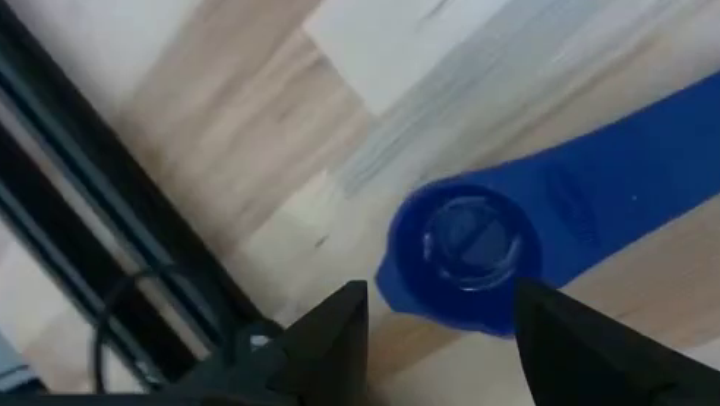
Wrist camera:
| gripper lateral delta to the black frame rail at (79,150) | 0.15 m left |
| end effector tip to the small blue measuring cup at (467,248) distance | 0.06 m |
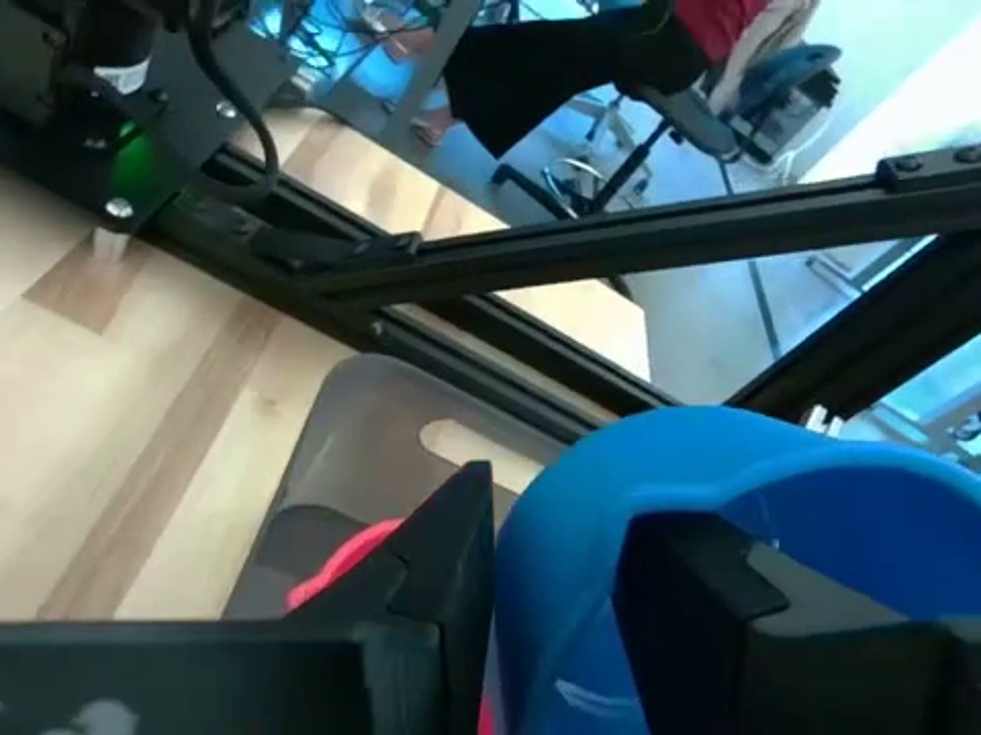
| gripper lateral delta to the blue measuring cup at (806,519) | 0.04 m right |
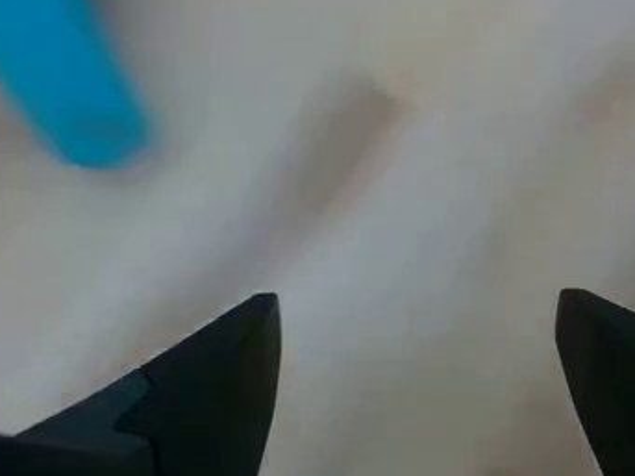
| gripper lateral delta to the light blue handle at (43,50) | 0.11 m left |
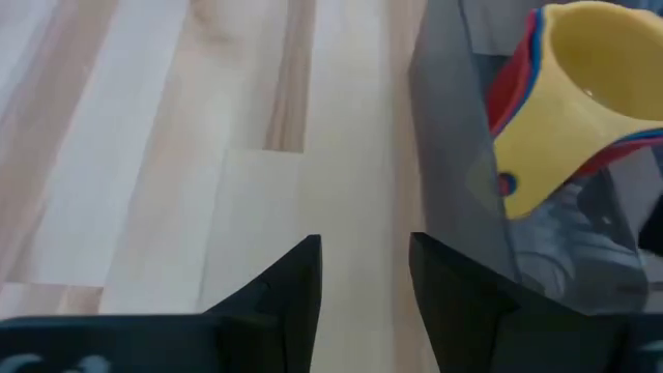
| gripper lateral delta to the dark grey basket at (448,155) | 0.05 m right |
